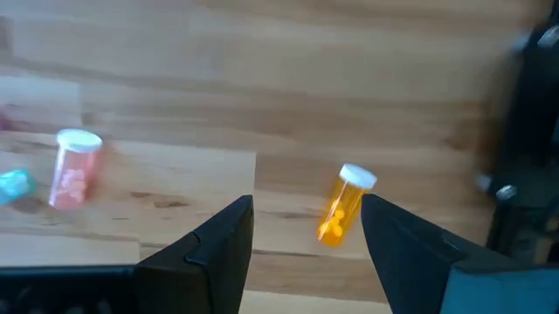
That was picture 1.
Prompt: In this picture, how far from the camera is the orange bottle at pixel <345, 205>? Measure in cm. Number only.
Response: 23.6

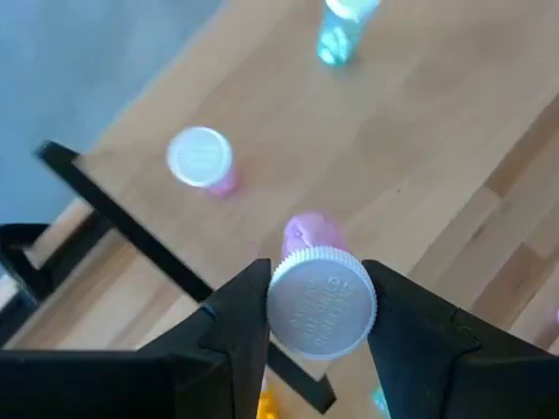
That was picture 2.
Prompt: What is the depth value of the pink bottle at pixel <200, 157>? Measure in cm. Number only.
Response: 16.8

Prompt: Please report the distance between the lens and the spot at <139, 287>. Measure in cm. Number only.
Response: 37.2

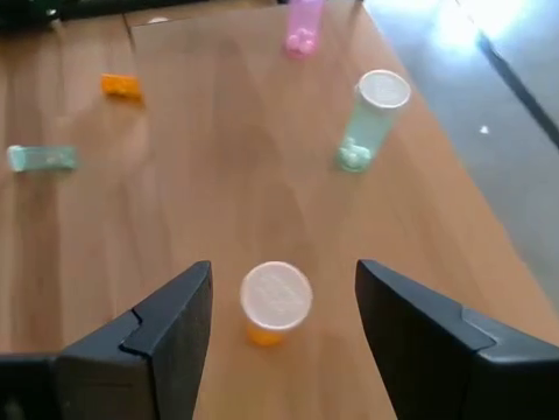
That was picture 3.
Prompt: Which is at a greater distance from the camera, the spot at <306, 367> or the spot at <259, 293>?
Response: spot at <306, 367>

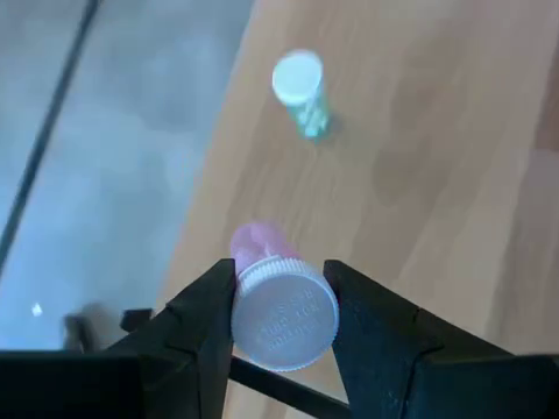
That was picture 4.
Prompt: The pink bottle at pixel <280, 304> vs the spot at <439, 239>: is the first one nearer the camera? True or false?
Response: true

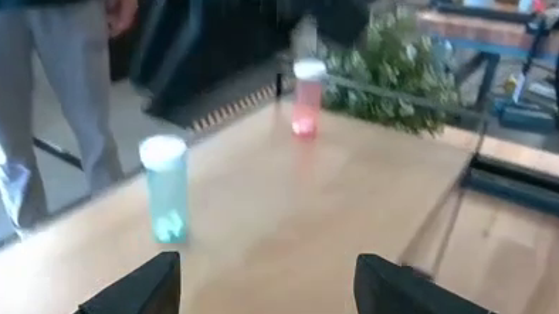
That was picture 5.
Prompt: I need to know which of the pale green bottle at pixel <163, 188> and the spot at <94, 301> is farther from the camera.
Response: pale green bottle at pixel <163, 188>

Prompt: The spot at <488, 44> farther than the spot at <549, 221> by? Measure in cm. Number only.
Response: 93.9

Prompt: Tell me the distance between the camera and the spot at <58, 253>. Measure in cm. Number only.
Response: 26.1

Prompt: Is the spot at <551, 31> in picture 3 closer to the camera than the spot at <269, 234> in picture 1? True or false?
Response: false

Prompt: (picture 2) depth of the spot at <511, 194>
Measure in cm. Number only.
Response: 37.8

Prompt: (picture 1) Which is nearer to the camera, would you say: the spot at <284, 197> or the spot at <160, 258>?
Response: spot at <160, 258>

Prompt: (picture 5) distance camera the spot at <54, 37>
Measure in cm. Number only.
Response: 114.5

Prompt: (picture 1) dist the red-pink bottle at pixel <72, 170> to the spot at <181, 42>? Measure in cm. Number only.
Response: 14.5

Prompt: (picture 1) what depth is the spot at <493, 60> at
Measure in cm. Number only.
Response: 21.2

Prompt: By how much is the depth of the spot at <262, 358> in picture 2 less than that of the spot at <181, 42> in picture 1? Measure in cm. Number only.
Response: 12.7

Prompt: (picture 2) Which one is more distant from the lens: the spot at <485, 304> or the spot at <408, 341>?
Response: spot at <485, 304>

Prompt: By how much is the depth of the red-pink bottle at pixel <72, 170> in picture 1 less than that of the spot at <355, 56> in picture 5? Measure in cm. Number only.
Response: 28.8

